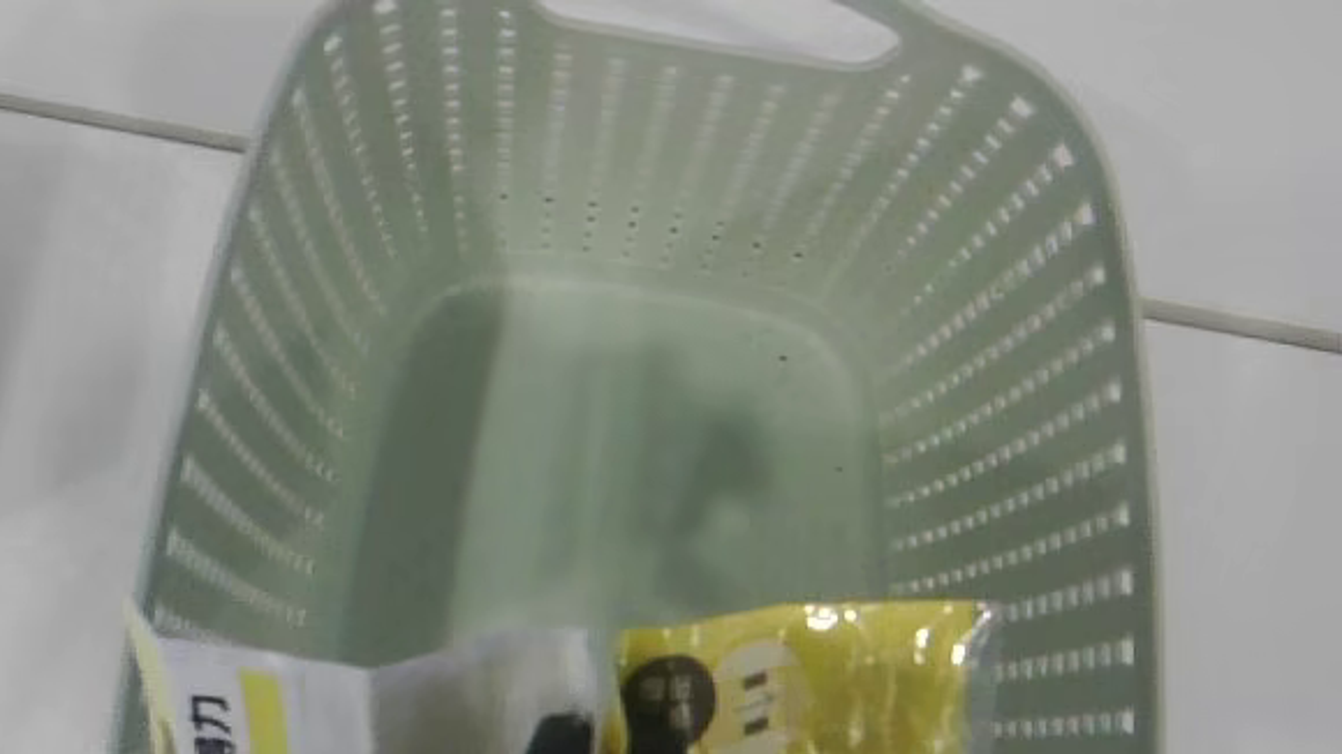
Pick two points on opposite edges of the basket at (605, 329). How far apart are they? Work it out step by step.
Actual size ≈ 16.3 cm
Opposite edges: (251, 165), (1156, 645)
Apparent size = √((1156 - 251)² + (645 - 165)²) = 1024 px
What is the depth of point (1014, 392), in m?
0.22
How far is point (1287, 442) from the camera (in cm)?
29.4
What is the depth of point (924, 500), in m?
0.25
